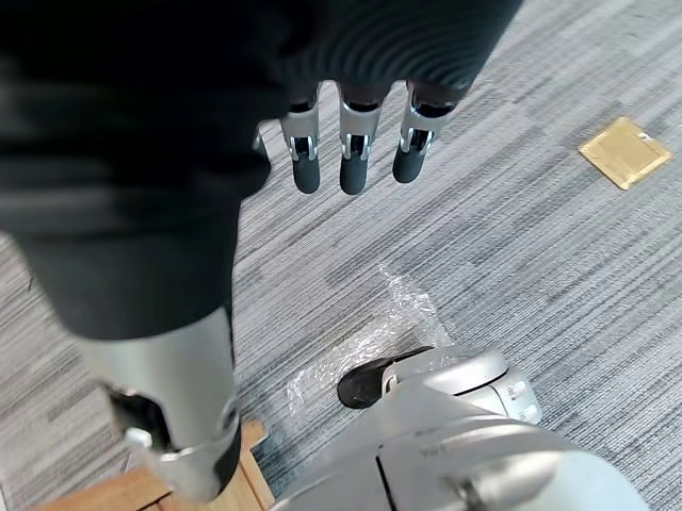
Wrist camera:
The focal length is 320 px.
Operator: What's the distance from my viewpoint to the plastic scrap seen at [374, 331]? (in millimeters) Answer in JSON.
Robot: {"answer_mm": 586}
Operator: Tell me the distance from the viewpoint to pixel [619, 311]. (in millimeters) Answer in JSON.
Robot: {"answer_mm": 531}
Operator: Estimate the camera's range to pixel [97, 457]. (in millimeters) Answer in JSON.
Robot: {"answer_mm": 608}
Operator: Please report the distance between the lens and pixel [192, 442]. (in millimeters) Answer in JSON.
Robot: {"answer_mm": 122}
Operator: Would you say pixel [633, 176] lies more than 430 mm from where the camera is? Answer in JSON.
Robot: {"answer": true}
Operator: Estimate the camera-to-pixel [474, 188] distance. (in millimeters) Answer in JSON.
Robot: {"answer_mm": 613}
